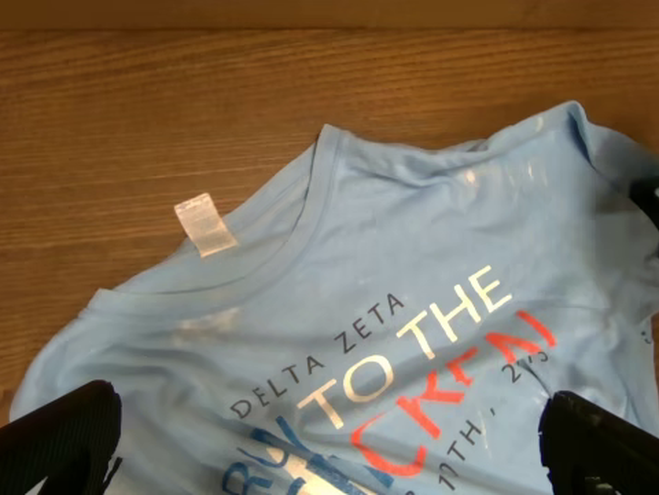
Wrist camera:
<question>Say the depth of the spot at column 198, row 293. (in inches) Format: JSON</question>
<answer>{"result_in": 12.2}</answer>
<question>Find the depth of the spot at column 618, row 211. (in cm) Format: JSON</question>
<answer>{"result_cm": 38.6}</answer>
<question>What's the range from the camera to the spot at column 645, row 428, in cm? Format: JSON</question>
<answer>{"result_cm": 34.8}</answer>
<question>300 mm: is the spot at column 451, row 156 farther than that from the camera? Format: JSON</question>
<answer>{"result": true}</answer>
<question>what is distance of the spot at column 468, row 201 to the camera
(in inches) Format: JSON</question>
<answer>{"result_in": 14.2}</answer>
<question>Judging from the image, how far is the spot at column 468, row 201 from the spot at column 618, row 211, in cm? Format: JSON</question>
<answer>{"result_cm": 14.2}</answer>
